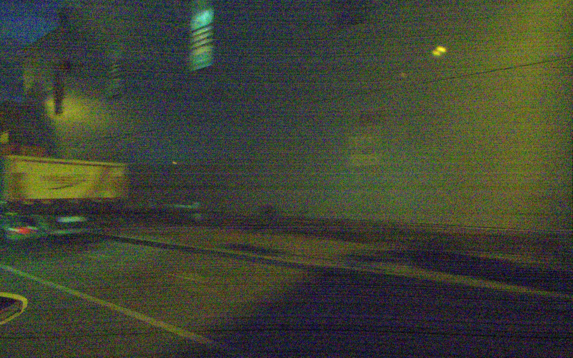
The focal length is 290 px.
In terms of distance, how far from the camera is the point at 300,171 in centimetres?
1013

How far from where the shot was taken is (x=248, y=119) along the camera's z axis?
37.1 ft

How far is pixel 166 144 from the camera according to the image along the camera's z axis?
45.7 feet

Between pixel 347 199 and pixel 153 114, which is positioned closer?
pixel 347 199

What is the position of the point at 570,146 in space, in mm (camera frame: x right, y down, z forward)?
(3173, -413, 3279)

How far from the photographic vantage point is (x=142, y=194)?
1502cm

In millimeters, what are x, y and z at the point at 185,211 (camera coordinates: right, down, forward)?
(-4611, 1180, 13281)

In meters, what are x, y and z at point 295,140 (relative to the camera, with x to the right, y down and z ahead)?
(0.30, -1.46, 10.21)

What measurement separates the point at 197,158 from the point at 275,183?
426 centimetres

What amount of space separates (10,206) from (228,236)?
4.83m

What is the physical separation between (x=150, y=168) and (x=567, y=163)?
15.0 meters

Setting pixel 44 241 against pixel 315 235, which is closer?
pixel 315 235

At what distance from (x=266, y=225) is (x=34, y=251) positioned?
19.5 ft

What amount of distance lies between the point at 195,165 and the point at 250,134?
10.7ft

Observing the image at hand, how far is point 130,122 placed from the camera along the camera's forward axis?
50.7ft

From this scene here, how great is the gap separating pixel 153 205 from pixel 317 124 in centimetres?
949

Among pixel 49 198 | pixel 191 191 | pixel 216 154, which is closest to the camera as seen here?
pixel 49 198

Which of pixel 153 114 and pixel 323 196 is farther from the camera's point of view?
pixel 153 114

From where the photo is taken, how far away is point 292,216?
33.9 ft

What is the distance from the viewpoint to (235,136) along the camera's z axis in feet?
38.2

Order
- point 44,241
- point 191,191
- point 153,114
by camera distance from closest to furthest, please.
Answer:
1. point 44,241
2. point 191,191
3. point 153,114

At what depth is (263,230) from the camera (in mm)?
8797

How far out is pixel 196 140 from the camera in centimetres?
1281
